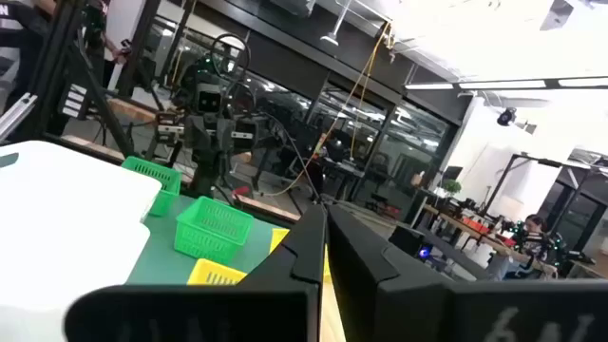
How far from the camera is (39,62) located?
64.0cm

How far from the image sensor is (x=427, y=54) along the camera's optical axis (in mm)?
4212

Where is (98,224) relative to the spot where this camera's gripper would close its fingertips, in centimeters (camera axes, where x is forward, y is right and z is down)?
(28.6, -27.3, 5.0)

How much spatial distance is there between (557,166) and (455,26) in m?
1.975

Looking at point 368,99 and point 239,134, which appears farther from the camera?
point 368,99

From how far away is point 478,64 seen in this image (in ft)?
12.801

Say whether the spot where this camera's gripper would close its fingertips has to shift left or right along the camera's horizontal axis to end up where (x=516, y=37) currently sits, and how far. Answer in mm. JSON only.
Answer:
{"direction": "right", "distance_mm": 2197}

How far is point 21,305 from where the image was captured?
233mm

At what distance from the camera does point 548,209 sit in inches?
143.39

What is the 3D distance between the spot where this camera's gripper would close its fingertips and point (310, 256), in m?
0.041

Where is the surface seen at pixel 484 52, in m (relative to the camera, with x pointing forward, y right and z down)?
(3.654, 2.171, -1.409)

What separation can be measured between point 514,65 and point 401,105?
1.371 meters

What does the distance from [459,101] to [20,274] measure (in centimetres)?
499.2

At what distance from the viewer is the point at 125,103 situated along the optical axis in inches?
70.40

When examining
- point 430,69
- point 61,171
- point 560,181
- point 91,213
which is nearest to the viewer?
point 91,213

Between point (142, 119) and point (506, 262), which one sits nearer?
point (142, 119)

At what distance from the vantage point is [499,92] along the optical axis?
4059 mm

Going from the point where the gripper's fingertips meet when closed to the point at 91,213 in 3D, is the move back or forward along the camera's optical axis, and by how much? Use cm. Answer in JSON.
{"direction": "forward", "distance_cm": 28.7}

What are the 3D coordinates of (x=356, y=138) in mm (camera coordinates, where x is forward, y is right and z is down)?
(4280, 748, -455)

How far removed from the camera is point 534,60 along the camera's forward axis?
10.843 feet

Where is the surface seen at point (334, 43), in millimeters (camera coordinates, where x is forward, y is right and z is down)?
(4157, 437, -1719)

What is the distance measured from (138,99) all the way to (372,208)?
130.38 inches

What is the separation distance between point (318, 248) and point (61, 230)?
44.8 cm

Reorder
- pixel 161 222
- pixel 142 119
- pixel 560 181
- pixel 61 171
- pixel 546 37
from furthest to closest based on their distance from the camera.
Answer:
pixel 560 181 > pixel 546 37 > pixel 142 119 > pixel 161 222 > pixel 61 171

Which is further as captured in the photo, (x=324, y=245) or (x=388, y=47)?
(x=388, y=47)

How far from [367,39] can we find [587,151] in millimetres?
2941

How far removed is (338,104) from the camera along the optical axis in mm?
4221
